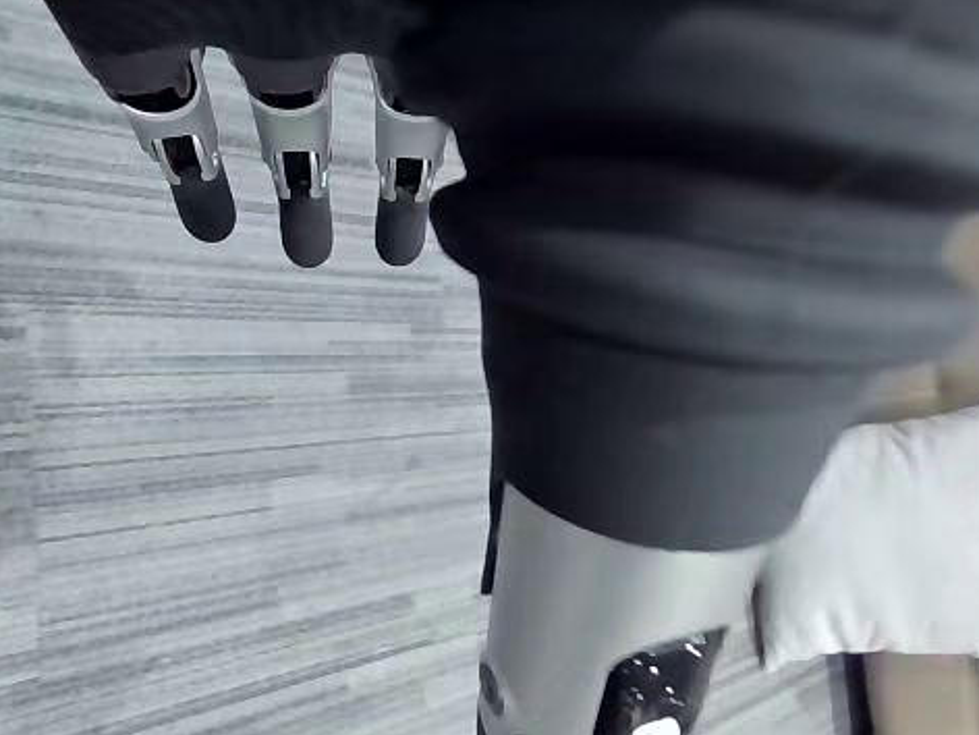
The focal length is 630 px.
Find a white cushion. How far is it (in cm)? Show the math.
Location: (919, 536)
Edge pixels: (876, 424), (911, 654)
Size in pixels = √((911 - 876)² + (654 - 424)²) = 233 px
Physical size ≈ 40.0 cm
Depth = focal length × physical size / size in pixels = 630 × 40.0 / 233 = 108.2 cm
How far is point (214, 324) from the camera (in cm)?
62.4
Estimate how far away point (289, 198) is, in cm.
17.5
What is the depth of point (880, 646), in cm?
108.1
